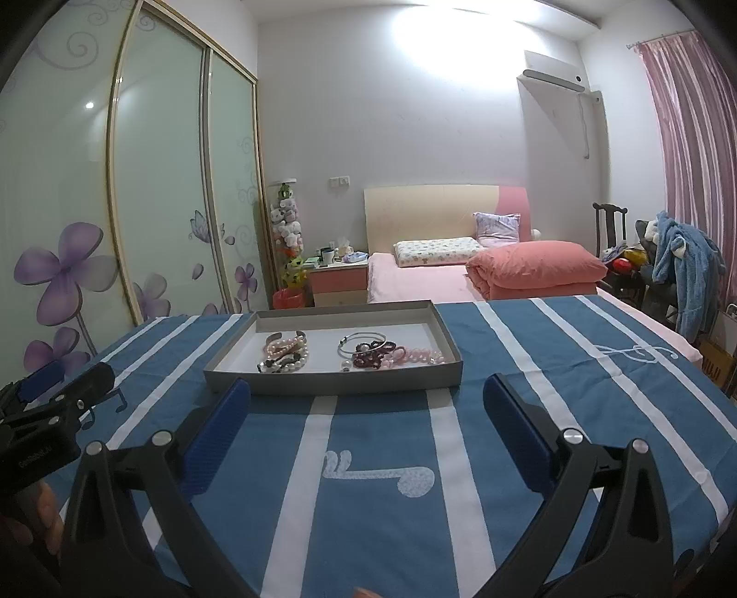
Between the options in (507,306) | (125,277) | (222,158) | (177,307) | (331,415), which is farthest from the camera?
(222,158)

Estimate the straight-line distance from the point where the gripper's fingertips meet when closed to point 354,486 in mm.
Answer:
137

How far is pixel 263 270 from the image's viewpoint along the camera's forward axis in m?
2.262

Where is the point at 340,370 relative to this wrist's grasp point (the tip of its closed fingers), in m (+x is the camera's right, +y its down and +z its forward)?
(-0.037, 0.056, 0.237)

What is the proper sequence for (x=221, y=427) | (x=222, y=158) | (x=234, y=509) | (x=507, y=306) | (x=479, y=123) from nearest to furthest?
(x=221, y=427), (x=234, y=509), (x=507, y=306), (x=222, y=158), (x=479, y=123)

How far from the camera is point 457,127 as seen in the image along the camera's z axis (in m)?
2.029

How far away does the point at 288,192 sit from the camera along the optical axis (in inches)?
82.47

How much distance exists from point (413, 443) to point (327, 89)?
2.628m

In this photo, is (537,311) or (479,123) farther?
(479,123)

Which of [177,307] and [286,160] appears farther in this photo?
[286,160]

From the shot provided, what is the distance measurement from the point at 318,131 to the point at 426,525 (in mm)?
2545

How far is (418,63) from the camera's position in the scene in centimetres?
182.6

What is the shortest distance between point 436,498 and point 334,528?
8.3 centimetres

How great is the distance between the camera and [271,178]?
2212mm

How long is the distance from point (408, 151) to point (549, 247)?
4.732ft

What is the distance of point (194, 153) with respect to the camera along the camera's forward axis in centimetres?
125.9

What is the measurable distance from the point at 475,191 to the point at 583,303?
1960 mm

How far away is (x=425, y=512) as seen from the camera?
0.167m

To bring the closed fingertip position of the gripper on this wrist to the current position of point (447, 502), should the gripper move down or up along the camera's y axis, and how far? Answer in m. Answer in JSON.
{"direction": "down", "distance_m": 0.122}

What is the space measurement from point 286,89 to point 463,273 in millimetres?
2180

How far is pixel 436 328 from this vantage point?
43.6cm

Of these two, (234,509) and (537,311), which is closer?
(234,509)

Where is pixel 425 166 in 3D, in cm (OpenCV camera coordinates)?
(49.3, -112.2, 216.2)

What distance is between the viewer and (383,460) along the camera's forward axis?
0.224 meters

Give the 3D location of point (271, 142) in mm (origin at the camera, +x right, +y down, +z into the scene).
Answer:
(-842, -1383, 2104)

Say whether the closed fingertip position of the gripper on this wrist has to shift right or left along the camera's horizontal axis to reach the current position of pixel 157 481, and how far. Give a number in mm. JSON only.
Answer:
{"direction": "left", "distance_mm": 52}

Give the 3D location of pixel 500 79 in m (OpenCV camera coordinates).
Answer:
(1.251, -2.067, 1.817)
